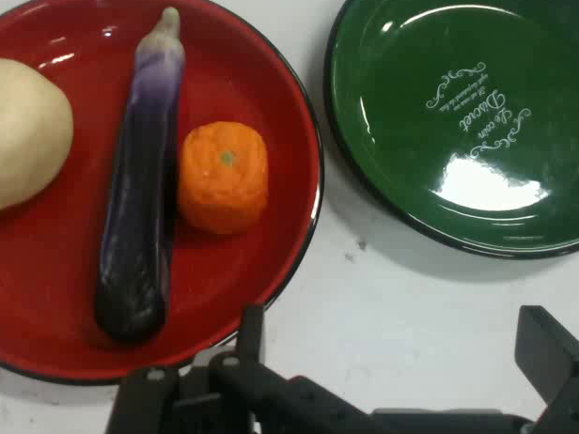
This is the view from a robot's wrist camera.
Compute the depth of point <490, 174> in camera coordinates. Measure in m. Number only. Answer: 0.375
How far from the camera would you say point <315, 297> is, in m? Number only. Answer: 0.347
Depth to point <65, 338>, please. Measure in m. Number only. Answer: 0.327
